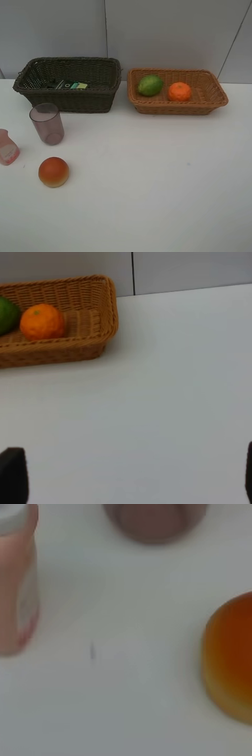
Question: Find the distance between the point at (184, 669) and the camera. In m, please.
Answer: approx. 0.421 meters

Question: How far does the point at (26, 559) lie from the point of view of this shot? In m, please.
Answer: approx. 0.350 meters

Question: Compute the depth of the pink bottle at pixel (1, 571) in camera coordinates. In m, please.
Answer: approx. 0.344 meters

